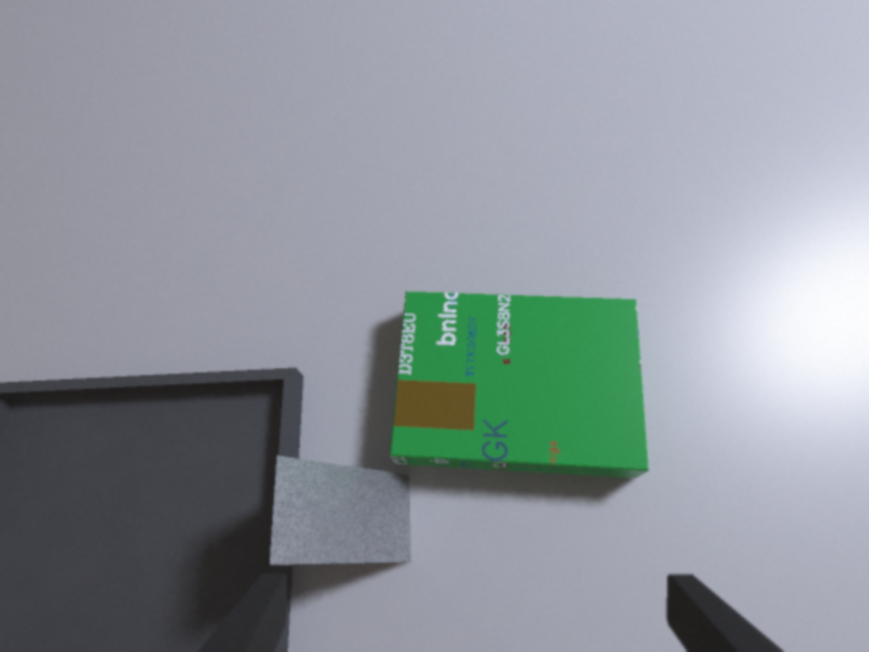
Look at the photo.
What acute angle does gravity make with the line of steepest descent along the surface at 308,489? About 36°
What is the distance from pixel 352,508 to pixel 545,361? About 12.1 centimeters
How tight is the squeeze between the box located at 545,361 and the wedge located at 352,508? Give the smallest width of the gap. About 0.5 centimeters
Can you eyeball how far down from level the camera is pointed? About 67°
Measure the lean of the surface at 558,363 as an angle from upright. About 90°
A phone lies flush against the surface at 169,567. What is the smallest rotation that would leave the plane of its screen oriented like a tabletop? About 0°
